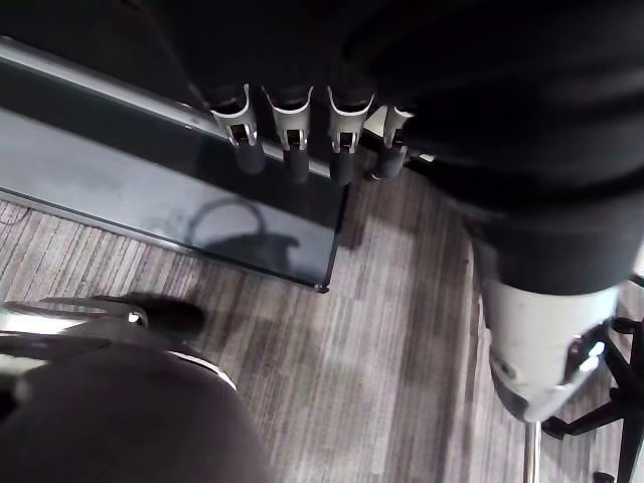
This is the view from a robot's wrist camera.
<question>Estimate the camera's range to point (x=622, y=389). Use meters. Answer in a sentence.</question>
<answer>From where the picture was taken, point (x=622, y=389) is about 0.848 meters away.</answer>
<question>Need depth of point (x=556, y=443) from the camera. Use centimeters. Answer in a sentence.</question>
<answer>From the lens, point (x=556, y=443) is about 86.6 centimeters away.</answer>
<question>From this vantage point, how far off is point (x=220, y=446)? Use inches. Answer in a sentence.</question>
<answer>Seen from the camera, point (x=220, y=446) lies at a depth of 5.2 inches.</answer>
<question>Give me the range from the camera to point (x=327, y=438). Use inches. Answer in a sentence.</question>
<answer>In this image, the depth of point (x=327, y=438) is roughly 24.3 inches.</answer>
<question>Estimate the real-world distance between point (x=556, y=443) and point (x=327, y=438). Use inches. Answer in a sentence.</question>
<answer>Between point (x=556, y=443) and point (x=327, y=438), the distance is 28.2 inches.</answer>
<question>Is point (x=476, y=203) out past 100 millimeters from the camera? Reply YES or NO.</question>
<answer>NO.</answer>
